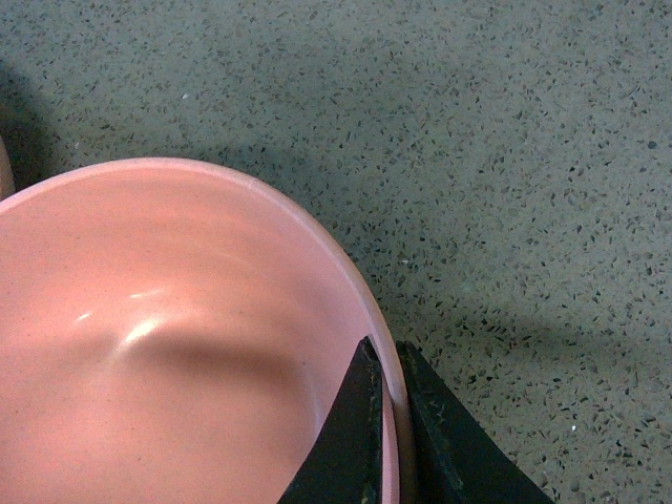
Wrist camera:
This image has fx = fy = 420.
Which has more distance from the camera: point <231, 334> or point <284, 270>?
point <231, 334>
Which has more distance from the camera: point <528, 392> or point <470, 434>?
point <528, 392>
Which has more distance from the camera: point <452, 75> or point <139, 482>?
point <452, 75>
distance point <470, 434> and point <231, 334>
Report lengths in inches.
roughly 3.5 inches
